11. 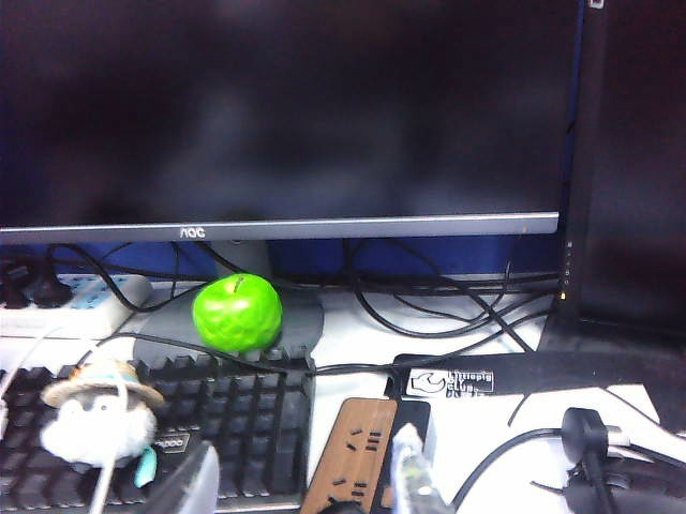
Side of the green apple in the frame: left.
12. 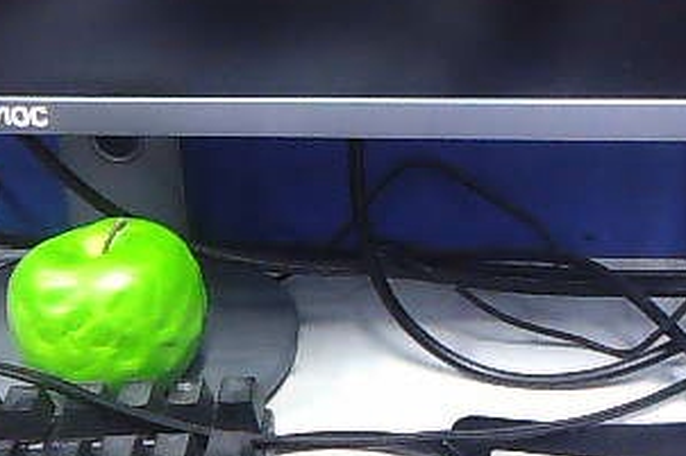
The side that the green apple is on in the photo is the left.
